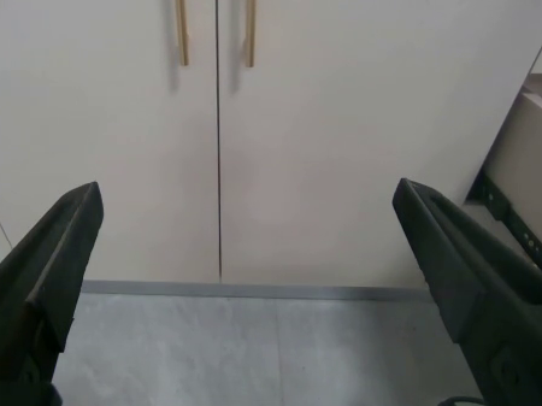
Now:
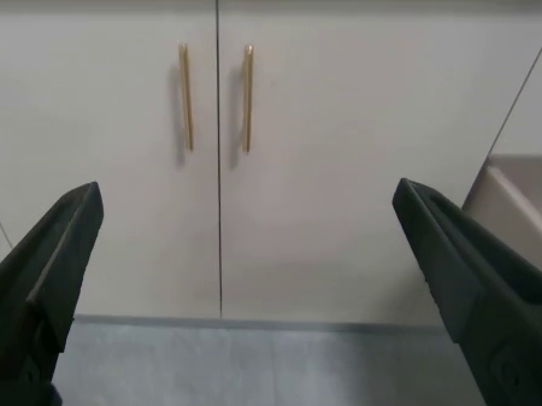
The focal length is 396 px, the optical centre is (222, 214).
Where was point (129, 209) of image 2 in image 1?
[117, 147]
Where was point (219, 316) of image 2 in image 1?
[219, 280]
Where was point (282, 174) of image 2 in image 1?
[290, 101]
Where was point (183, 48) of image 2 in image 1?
out of view
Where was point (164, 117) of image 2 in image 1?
[155, 27]
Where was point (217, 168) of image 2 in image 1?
[216, 94]
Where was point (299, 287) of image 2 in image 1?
[307, 244]
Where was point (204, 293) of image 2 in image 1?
[202, 252]
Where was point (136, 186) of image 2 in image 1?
[125, 117]
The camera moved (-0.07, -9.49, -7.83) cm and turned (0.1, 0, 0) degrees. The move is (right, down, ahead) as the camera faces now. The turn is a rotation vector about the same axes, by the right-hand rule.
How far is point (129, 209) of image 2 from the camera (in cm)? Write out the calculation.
Match in image 1: (117, 147)
Lens distortion: small
Without the rotation = (117, 147) rotated by (-0.1, 0, 0) degrees = (117, 148)
Parallax in y = 148 - 209 = -61 px
Pixels from centre = 148 - 214 = -66 px
Depth = (focal length × move down - pixels from centre × move ahead) / parallax = (396 × (-9.49) - (-66) × (-7.83)) / (-61) = (-3758.04 - 516.78) / (-61) = -4274.82 / (-61) = 70.1 cm
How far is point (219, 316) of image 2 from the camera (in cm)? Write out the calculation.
Match in image 1: (219, 280)
Lens distortion: small
Without the rotation = (219, 280) rotated by (-0.1, 0, 0) degrees = (219, 281)
Parallax in y = 281 - 316 = -35 px
Pixels from centre = 281 - 214 = 67 px
Depth = (focal length × move down - pixels from centre × move ahead) / parallax = (396 × (-9.49) - 67 × (-7.83)) / (-35) = (-3758.04 - (-524.61)) / (-35) = -3233.43 / (-35) = 92.4 cm
